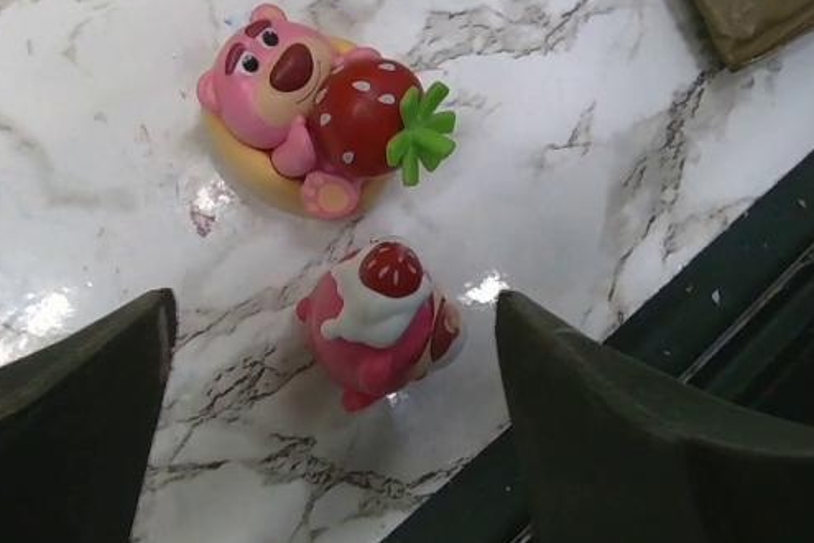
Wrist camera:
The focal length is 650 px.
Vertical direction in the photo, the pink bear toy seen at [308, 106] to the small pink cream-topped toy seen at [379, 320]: down.
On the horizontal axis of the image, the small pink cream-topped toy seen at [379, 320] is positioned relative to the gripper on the right.
